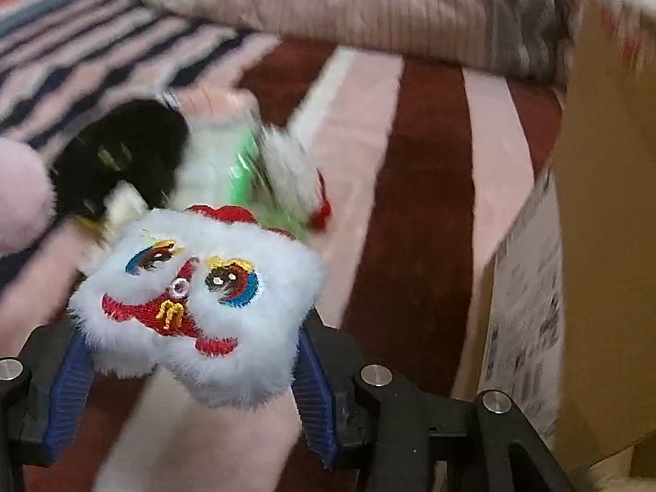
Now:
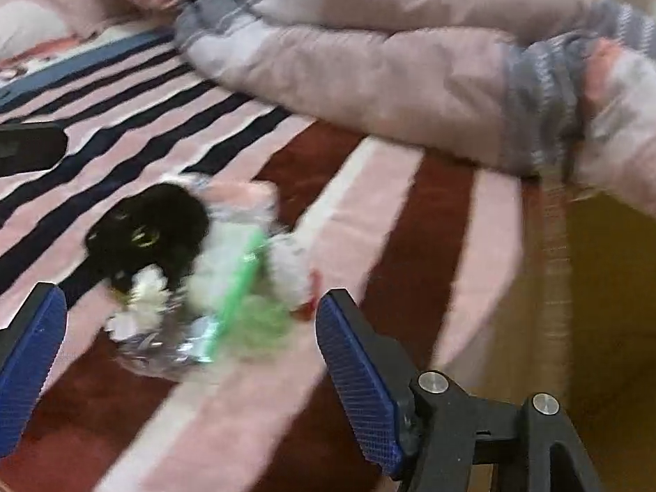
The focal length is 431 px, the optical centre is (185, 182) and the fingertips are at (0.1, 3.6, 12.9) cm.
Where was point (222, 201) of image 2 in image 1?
[198, 112]
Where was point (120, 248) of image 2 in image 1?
[88, 173]
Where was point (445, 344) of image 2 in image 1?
[484, 236]
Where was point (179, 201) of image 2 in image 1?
[151, 114]
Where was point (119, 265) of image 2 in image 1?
[87, 193]
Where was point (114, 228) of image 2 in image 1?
[79, 154]
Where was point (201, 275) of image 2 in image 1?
[187, 189]
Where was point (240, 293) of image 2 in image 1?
[238, 203]
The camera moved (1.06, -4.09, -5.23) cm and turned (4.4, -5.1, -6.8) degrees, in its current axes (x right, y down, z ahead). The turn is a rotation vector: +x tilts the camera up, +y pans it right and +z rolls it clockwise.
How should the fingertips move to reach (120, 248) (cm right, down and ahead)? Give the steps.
Same point in image 1: (88, 173)
Lens distortion: small
Without the rotation = (88, 173) rotated by (-4.4, 5.1, 6.8) degrees = (127, 197)
Disparity in y = 197 - 248 = -51 px
Pixels from centre = 197 - 182 = 15 px
Depth = (focal length · move down - pixels from centre · move ahead) / disparity = (431 · (-4.09) - 15 · (-5.23)) / (-51) = (-1762.79 - (-78.45)) / (-51) = -1684.34 / (-51) = 33.0 cm
Right of the camera = (x - centre x) · depth / focal length = (120 - 185) · 33.0 / 431 = -5.0 cm
Down from the camera = (y - centre y) · depth / focal length = (248 - 182) · 33.0 / 431 = 5.1 cm
Offset = (right, down, depth) - fingertips = (-5.0, 5.1, 33.0) - (0.1, 3.6, 12.9) = (-5.1, 1.5, 20.1) cm
Between the fingers? no
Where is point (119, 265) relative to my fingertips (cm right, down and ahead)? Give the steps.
Same point in image 1: (87, 193)
Lens distortion: small
Without the rotation = (87, 193) rotated by (-4.4, 5.1, 6.8) degrees = (124, 216)
Disparity in y = 216 - 265 = -49 px
Pixels from centre = 216 - 182 = 34 px
Depth = (focal length · move down - pixels from centre · move ahead) / disparity = (431 · (-4.09) - 34 · (-5.23)) / (-49) = (-1762.79 - (-177.82)) / (-49) = -1584.97 / (-49) = 32.3 cm
Right of the camera ≈ -5.0 cm
Down from the camera ≈ 6.4 cm
Offset = (right, down, depth) - fingertips = (-5.0, 6.4, 32.3) - (0.1, 3.6, 12.9) = (-5.1, 2.8, 19.4) cm
Between the fingers? no
